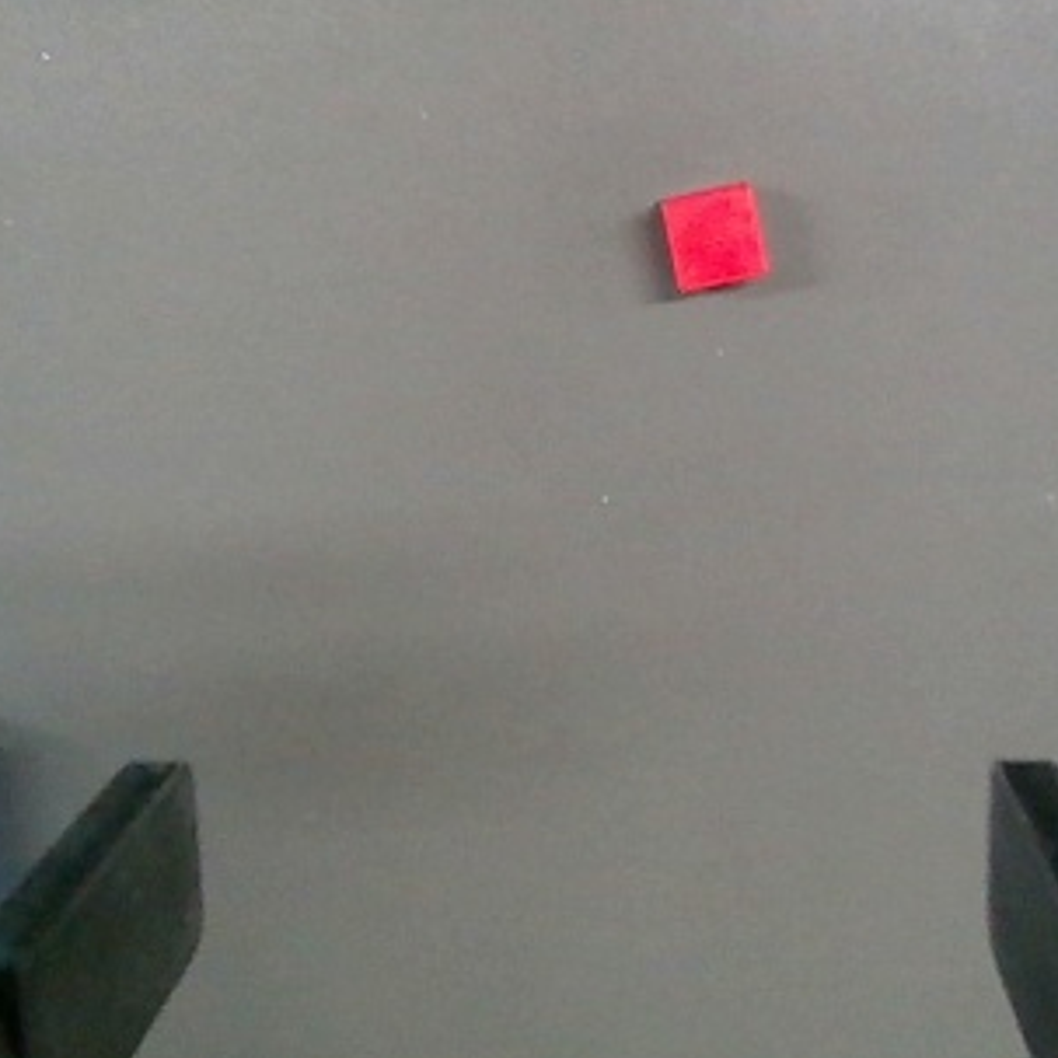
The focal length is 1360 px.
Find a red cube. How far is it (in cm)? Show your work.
Pixel: (721, 249)
Edges: (706, 188), (725, 284)
Apparent span = sqrt((725 - 706)**2 + (284 - 188)**2) = 98 px
Actual span ~ 3.9 cm
Distance from the camera = focal length * actual span / apparent span = 1360 * 3.9 / 98 = 54.1 cm
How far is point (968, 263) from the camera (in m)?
0.56
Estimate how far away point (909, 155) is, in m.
0.55
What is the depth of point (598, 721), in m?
0.58
